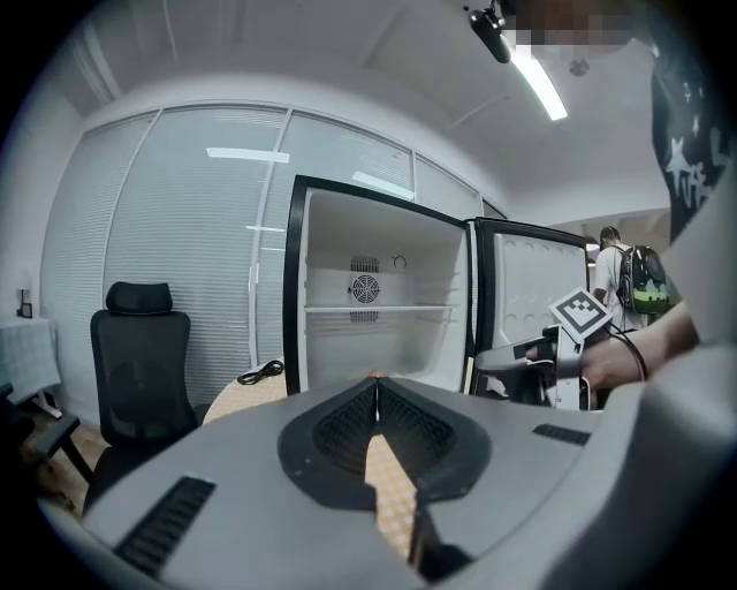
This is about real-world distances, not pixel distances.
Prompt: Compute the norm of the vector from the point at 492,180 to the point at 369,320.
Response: 293.0cm.

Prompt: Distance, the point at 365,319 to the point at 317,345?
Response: 15.9cm.

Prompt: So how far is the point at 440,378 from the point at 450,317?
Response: 17.9cm.

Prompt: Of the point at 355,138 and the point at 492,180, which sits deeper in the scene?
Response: The point at 492,180.

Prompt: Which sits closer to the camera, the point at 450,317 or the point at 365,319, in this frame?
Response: The point at 450,317.

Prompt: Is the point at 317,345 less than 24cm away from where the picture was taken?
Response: No.

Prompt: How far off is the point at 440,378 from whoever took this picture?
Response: 44.5cm.

